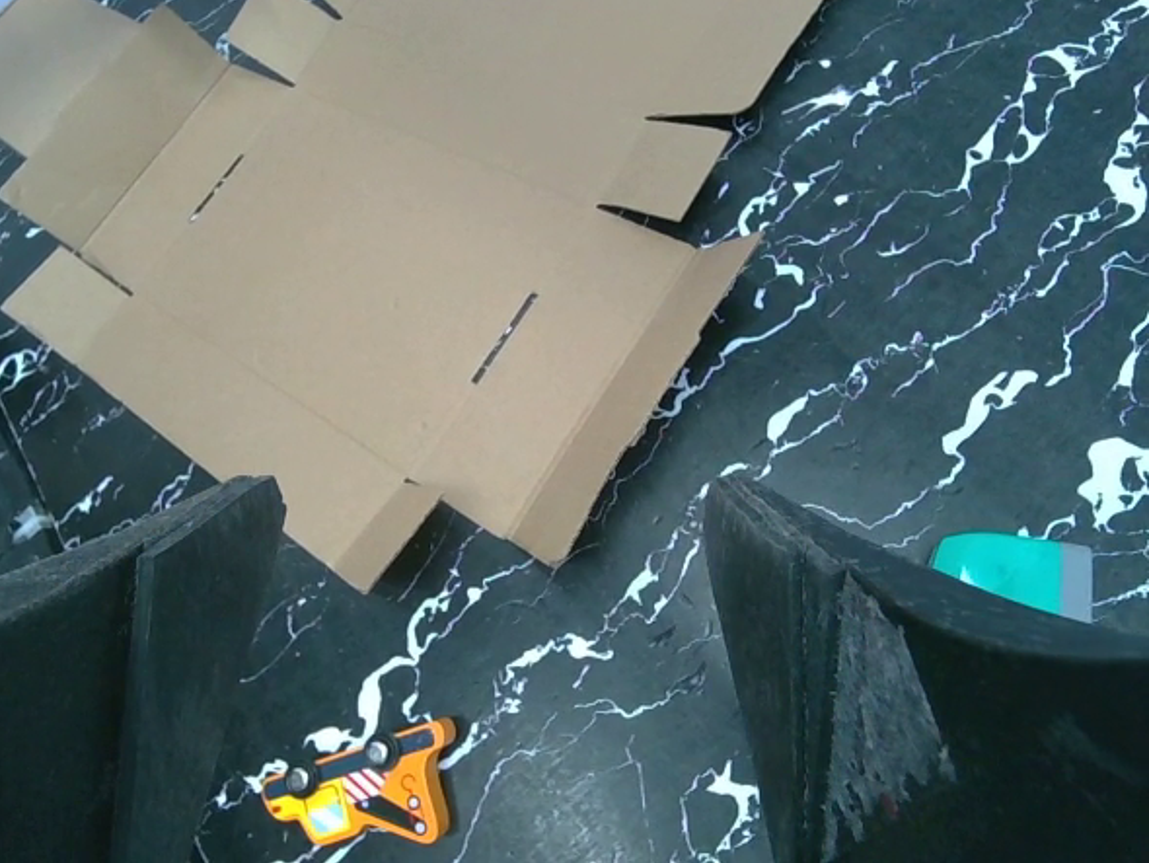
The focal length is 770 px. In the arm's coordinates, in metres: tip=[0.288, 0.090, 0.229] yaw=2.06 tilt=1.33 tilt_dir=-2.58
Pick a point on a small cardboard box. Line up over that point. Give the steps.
Small cardboard box: pixel (351, 277)
Spot straight below the gripper: (638, 644)
Error right in the picture ≈ -0.155 m
Error up in the picture ≈ 0.218 m
Picture right, in the arm's axes = (cos(yaw), sin(yaw)) = (cos(2.06), sin(2.06)) = (-0.470, 0.883)
Picture up, in the arm's axes = (-sin(yaw), cos(yaw)) = (-0.883, -0.470)
Move = error right × picture right + error up × picture up = -0.155 × (-0.470, 0.883) + 0.218 × (-0.883, -0.470) = (-0.120, -0.239) m
New position = tip + move = (0.288, 0.090) + (-0.120, -0.239) = (0.168, -0.149) m
Distance to move = √((-0.120)² + (-0.239)²) = 0.267 m
Lined up before moving (within 0.02 m)? 0.267 ≥ 0.02, so no
